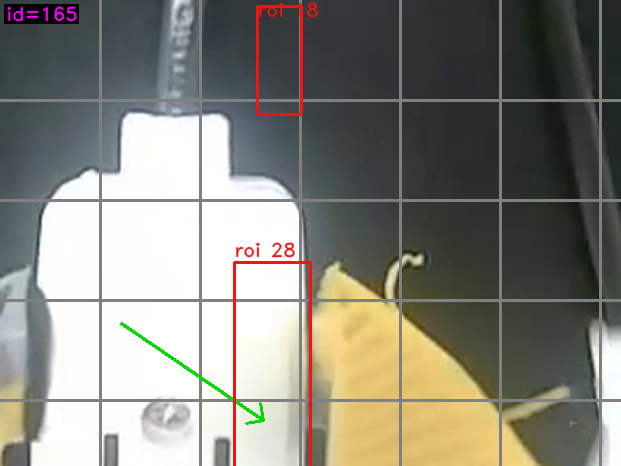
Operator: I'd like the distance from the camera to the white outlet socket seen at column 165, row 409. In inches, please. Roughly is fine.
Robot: 5
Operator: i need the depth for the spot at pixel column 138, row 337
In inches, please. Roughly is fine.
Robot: 5
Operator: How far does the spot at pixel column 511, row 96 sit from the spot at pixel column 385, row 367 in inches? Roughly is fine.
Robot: 2
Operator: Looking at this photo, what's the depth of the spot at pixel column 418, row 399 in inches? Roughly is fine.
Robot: 4
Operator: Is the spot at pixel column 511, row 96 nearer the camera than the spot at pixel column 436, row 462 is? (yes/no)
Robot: No.
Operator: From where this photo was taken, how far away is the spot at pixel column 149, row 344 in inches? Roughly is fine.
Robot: 5
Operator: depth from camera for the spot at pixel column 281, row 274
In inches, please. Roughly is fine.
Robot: 5
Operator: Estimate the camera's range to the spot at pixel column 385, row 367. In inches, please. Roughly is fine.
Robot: 5
